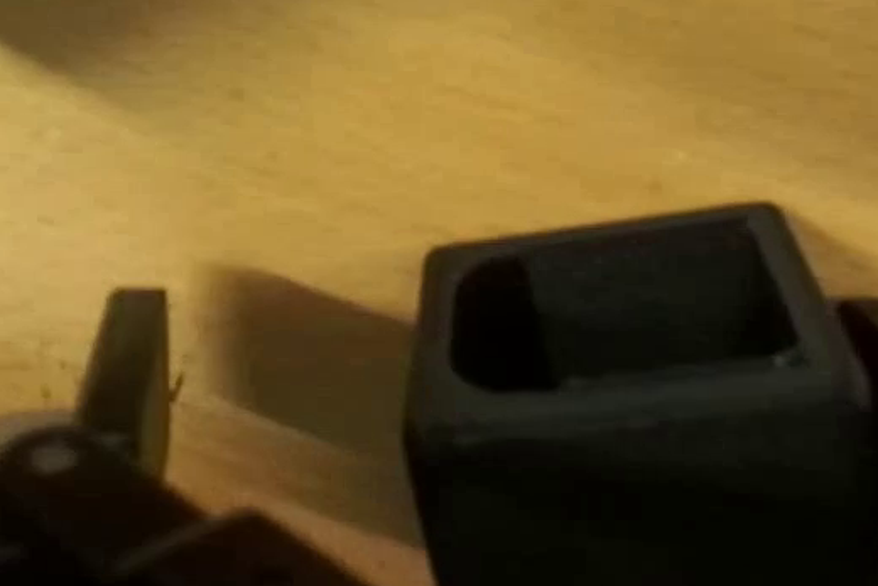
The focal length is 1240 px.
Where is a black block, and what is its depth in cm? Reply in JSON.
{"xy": [635, 394], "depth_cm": 12.5}
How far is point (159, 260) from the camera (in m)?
0.17
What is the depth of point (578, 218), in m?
0.16
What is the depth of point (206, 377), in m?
0.18
